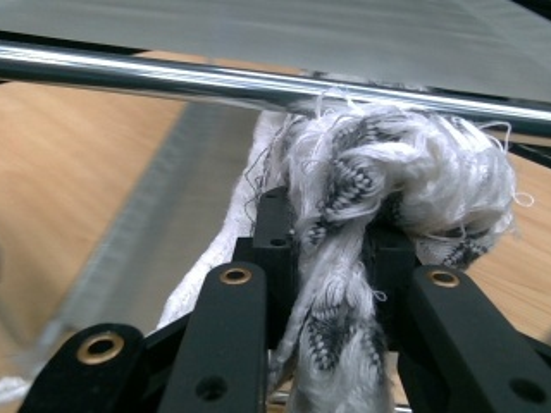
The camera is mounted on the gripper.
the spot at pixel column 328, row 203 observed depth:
0.082m
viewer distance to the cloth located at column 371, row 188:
0.080m
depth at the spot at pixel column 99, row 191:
0.348m
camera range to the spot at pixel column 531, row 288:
0.304m
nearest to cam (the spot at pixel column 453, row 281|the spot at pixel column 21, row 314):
the spot at pixel column 453, row 281
